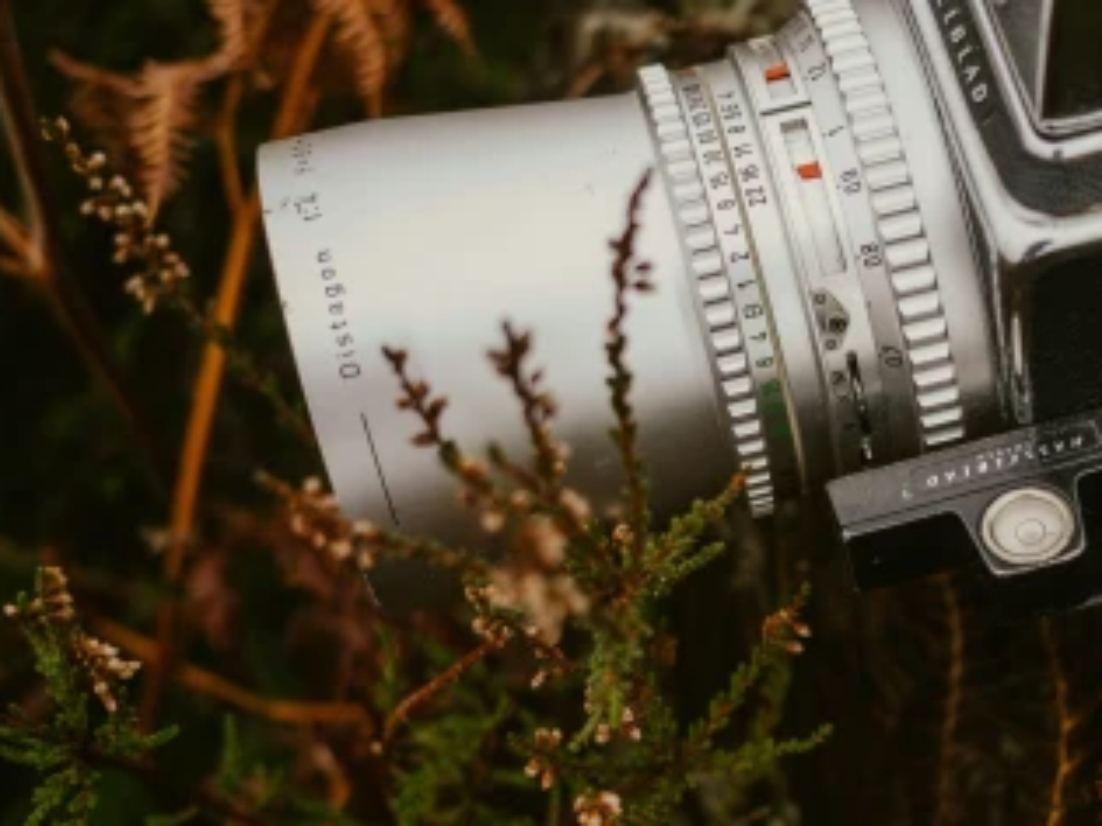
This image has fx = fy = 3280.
> Compute the depth of the surface at (578, 236) in camera coordinates.
18.2 in.
> What's the distance between the surface at (988, 71) and the aperture ring at (893, 215)?
1.0 in.
> distance camera the surface at (778, 351)
18.4 in.
> How far is the aperture ring at (893, 215) from where the picture was taken?
18.2 in.
> Where along the depth axis is the silver lens barrel, counting from the camera?
18.3 in.
